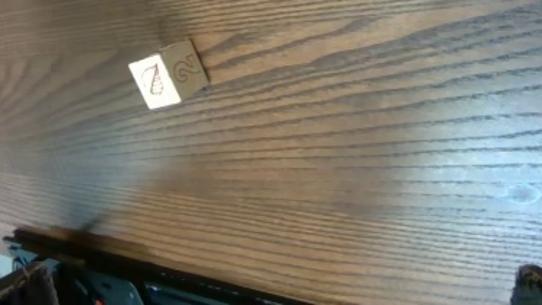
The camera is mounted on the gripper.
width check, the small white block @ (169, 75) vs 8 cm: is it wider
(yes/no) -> no
